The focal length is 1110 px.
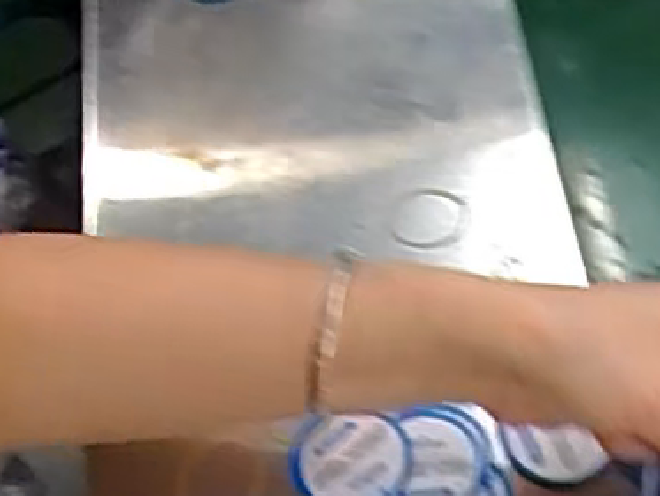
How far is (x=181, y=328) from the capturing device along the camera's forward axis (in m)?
0.408

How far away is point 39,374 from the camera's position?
41.7 cm

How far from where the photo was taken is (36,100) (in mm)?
1108

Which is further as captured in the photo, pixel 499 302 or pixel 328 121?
pixel 328 121

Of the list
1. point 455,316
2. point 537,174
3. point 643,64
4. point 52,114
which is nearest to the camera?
point 455,316

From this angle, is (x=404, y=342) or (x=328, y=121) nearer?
(x=404, y=342)

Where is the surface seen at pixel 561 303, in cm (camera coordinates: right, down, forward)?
(8.1, 1.9, 38.3)

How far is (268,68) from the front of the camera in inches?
23.28

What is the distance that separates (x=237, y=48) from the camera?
1.959 ft

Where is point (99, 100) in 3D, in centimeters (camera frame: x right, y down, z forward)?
(-12.2, -7.8, 59.3)

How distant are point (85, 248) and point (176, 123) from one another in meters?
0.184

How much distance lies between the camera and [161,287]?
40.8cm

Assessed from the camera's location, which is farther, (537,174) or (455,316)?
(537,174)

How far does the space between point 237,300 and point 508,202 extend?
0.638ft

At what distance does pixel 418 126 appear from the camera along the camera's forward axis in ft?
1.841

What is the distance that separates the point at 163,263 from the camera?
0.411m

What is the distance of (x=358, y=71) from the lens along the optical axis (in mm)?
575

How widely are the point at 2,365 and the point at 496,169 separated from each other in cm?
25.8

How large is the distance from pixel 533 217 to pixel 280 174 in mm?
131

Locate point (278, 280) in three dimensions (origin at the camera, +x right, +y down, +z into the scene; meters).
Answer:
(-0.018, 0.012, 0.399)

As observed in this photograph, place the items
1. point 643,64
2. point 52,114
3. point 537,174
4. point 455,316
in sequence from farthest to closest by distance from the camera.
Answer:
point 52,114 > point 643,64 > point 537,174 > point 455,316

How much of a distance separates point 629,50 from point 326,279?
298mm

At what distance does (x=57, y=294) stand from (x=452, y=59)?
26.0 cm
